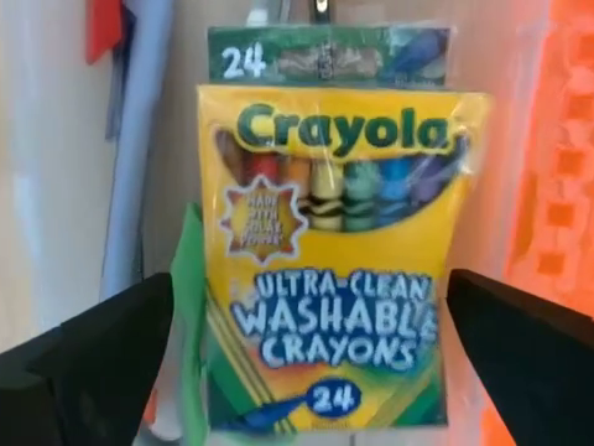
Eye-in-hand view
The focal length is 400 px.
| range to the point at (14, 284) | 6.2 inches |
| closest to lens, the pale pen-like stick at (130, 124) or the yellow-green crayon box at (334, 248) | the yellow-green crayon box |
| the point at (379, 364) depth (from camera) | 4.4 inches |
| the point at (321, 53) farther than the point at (160, 353) by | 0.9 inches |
